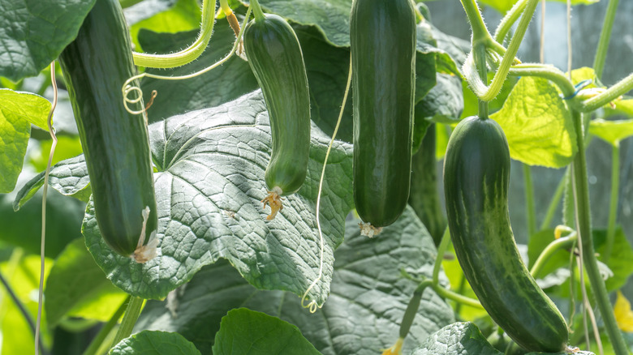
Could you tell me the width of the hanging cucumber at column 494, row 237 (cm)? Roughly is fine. 3 cm
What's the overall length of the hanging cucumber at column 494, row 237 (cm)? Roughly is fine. 14 cm
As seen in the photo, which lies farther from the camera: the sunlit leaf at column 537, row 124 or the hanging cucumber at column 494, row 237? the sunlit leaf
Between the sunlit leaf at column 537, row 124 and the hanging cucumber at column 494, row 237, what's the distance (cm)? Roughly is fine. 20 cm
